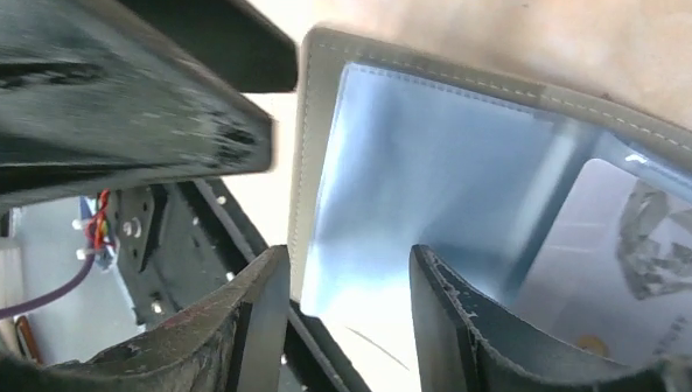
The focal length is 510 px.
I'm trying to figure out if the spot at <543, 274> or the spot at <57, 141> is closer to the camera. Which?

The spot at <57, 141>

From the camera's point of view, which is nearer: the spot at <677, 333> or the spot at <381, 28>?

The spot at <677, 333>

Which would the camera see as farther away: the spot at <99, 97> or the spot at <294, 343>?

The spot at <294, 343>

how far away is the spot at <294, 343> from the spot at <655, 152>
Answer in cm. A rough figure will do.

Roughly 18cm

Tell me the distance from the camera to the spot at <655, 152>. Answer in cm. A rough figure will do.

Roughly 11cm

